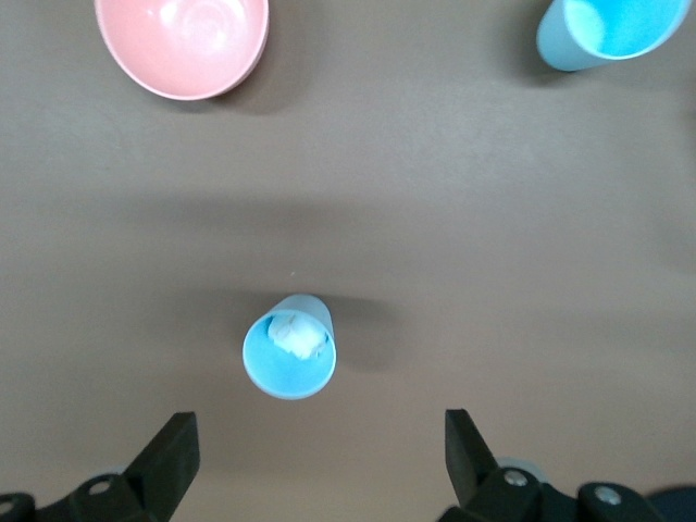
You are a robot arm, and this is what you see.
<question>If the cup swapped spots with whatever lies at the centre of the frame, would the cup head left or right?</question>
<answer>left</answer>
<question>To tap the cup on the edge farthest from the gripper, which edge should the gripper aim for, left or right as seen by the camera?</question>
<answer>right</answer>
